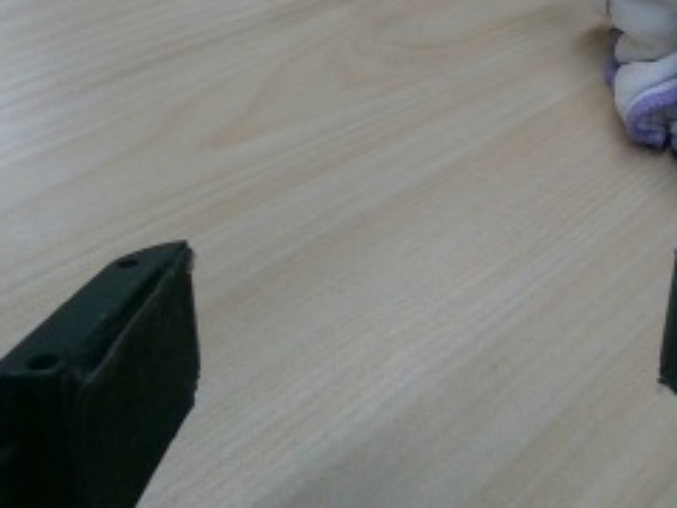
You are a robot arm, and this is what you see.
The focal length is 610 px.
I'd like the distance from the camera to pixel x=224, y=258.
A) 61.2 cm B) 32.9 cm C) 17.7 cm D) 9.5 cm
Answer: C)
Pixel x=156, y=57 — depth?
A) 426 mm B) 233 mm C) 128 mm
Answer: B)
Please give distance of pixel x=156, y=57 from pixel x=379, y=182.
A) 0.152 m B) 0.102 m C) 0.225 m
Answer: B)
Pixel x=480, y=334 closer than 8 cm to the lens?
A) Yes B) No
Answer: B)
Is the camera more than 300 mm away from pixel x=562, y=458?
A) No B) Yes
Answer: A)
